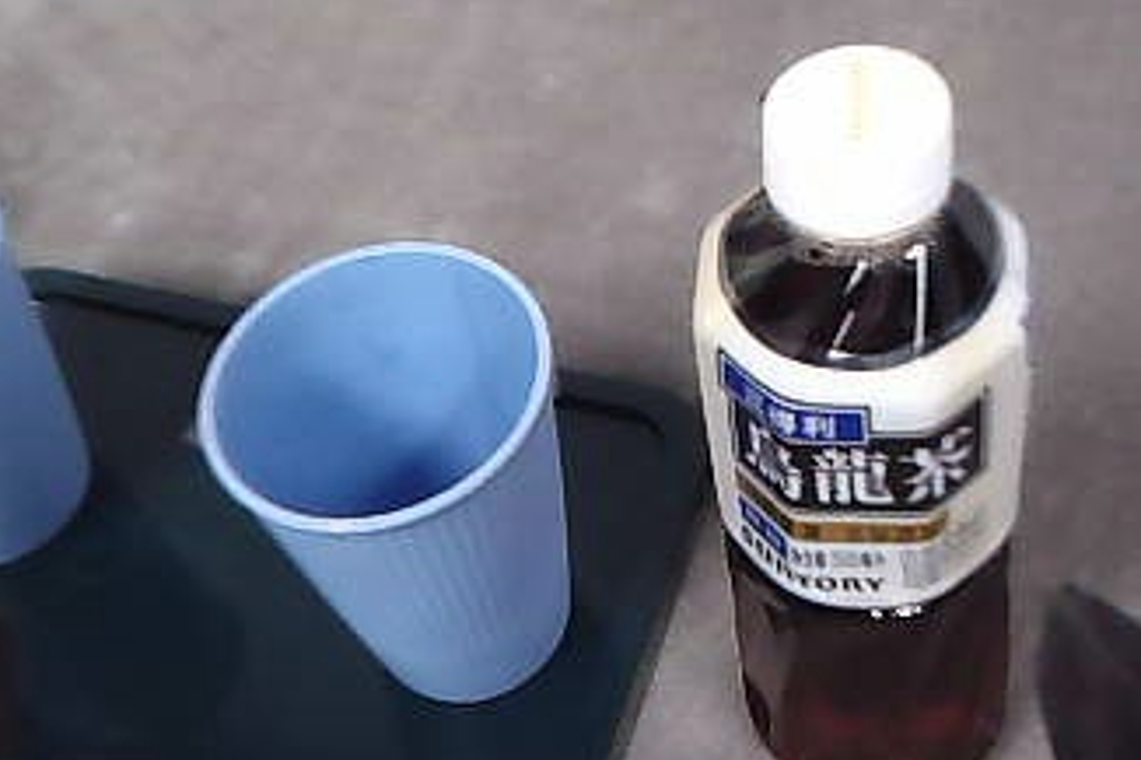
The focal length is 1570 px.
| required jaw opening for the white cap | 3 cm. |
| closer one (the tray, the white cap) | The white cap. |
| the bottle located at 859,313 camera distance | 27 cm. |
